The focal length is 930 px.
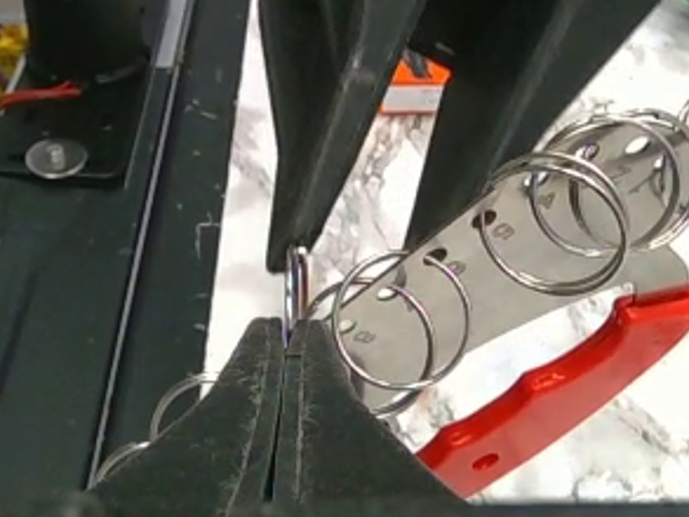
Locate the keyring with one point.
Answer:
(572, 358)

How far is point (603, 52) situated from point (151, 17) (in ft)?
1.432

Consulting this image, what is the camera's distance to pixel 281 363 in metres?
0.123

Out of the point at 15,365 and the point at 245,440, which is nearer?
the point at 245,440

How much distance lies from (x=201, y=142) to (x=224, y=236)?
75mm

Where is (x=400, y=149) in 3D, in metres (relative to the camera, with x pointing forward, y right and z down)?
(0.501, 0.030, -0.060)

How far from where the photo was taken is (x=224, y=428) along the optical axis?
0.324ft

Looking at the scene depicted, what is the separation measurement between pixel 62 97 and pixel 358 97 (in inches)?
14.57

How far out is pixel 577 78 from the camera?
0.550 feet

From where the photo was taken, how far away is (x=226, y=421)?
0.100m

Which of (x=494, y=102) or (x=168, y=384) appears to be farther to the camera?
(x=168, y=384)

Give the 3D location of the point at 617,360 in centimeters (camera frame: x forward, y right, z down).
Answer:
(19.1, 5.6, 2.1)

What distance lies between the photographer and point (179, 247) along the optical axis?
1.430ft

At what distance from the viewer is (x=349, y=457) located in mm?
90

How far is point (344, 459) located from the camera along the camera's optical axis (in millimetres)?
90

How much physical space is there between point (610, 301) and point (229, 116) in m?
0.226

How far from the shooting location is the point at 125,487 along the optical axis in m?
0.083

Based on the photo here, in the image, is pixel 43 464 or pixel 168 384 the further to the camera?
pixel 168 384
